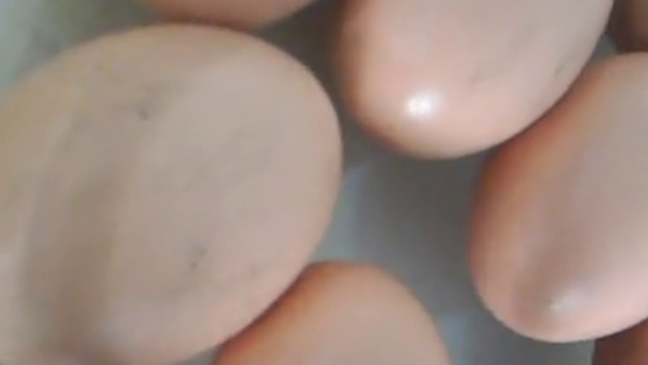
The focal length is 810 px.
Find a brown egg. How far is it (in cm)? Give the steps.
Position in the image: (137, 199)
Opposite edges: (47, 64), (216, 342)
Apparent size = sqrt((216 - 47)^2 + (342 - 64)^2) = 325 px
Physical size ≈ 4.0 cm
Distance = focal length * physical size / apparent size = 810 * 4.0 / 325 = 10.0 cm
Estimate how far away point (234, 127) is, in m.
0.099
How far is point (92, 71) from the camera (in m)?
0.096
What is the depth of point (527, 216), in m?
0.139
